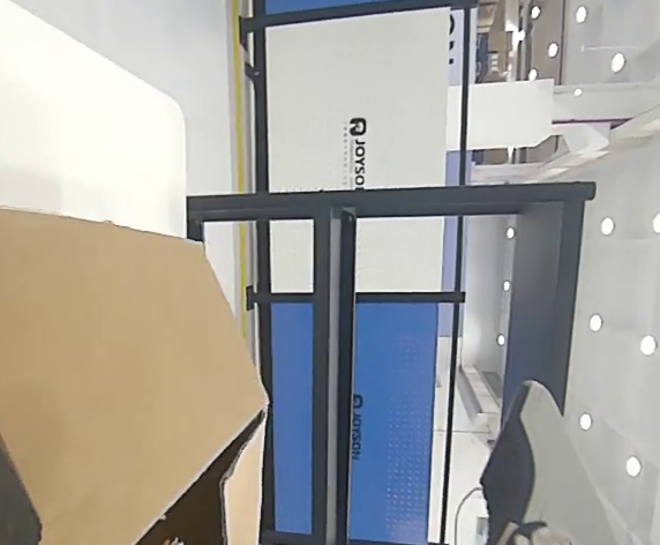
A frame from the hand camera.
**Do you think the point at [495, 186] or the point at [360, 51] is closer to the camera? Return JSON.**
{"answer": "point at [495, 186]"}

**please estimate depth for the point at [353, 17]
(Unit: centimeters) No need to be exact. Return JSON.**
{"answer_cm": 301}

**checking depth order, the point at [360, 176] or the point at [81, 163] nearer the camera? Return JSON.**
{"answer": "point at [81, 163]"}

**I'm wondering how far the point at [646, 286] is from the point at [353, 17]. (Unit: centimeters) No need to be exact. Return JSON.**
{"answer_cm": 433}

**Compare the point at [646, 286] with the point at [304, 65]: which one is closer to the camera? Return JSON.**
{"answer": "point at [304, 65]"}

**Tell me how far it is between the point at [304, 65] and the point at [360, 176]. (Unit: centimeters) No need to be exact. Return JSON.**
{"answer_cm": 64}

